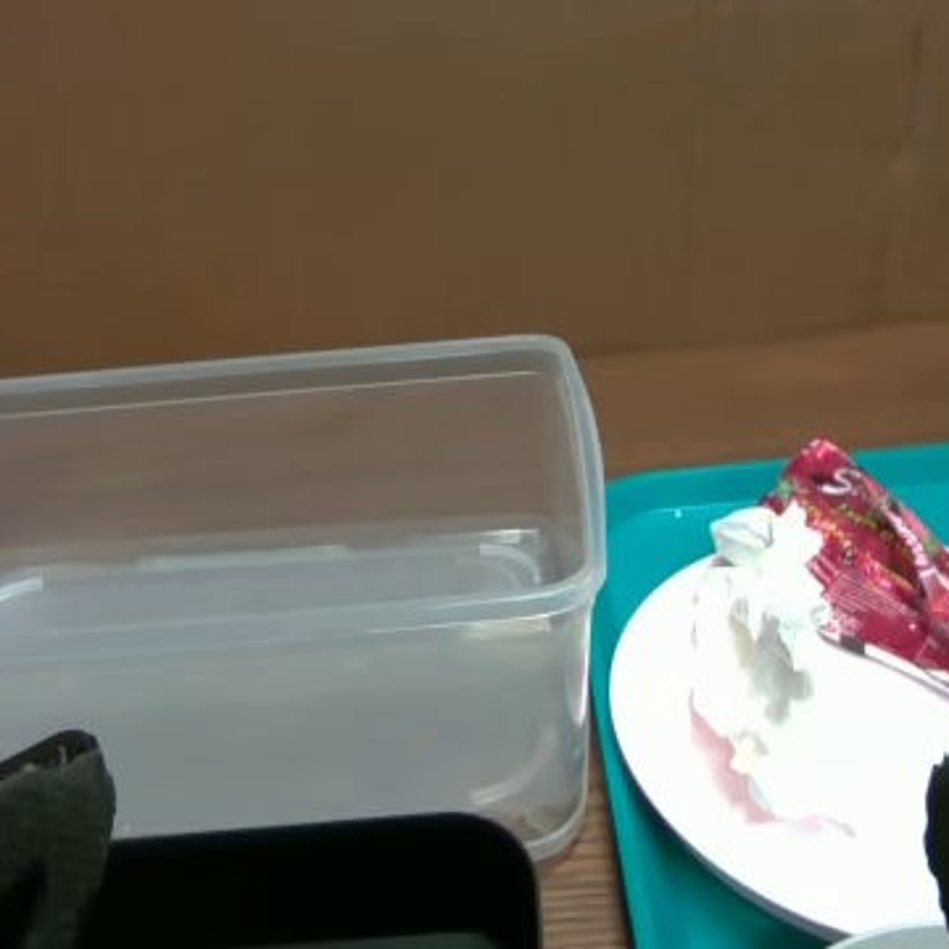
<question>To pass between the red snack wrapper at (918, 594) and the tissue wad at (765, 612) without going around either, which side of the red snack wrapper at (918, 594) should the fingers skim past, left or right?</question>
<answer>left</answer>
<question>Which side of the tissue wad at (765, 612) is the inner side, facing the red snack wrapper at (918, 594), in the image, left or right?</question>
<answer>right</answer>
